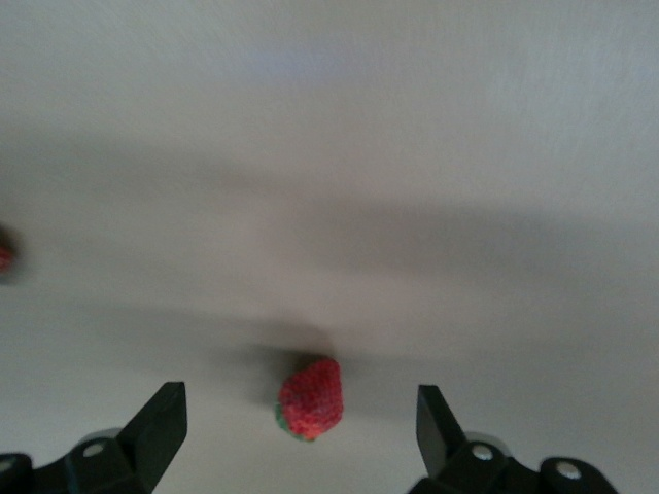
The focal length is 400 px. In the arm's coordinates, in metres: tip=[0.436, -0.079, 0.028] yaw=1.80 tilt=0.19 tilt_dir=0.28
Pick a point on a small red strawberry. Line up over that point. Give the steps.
Small red strawberry: pixel (310, 406)
Where the gripper would land: (309, 340)
Offset right in the picture ≈ 0.000 m
Offset up in the picture ≈ -0.023 m
Picture right, in the arm's axes = (cos(yaw), sin(yaw)) = (cos(1.80), sin(1.80)) = (-0.227, 0.974)
Picture up, in the arm's axes = (-sin(yaw), cos(yaw)) = (-0.974, -0.227)
Move = offset right * picture right + offset up * picture up = 0.000 * (-0.227, 0.974) + (-0.023) * (-0.974, -0.227) = (0.022, 0.005) m
Target = tip + move = (0.436, -0.079) + (0.022, 0.005) = (0.458, -0.074) m
Length of the move = sqrt(0.022^2 + 0.005^2) = 0.023 m
Lined up before the move (within 0.02 m)? 0.023 >= 0.02, so no
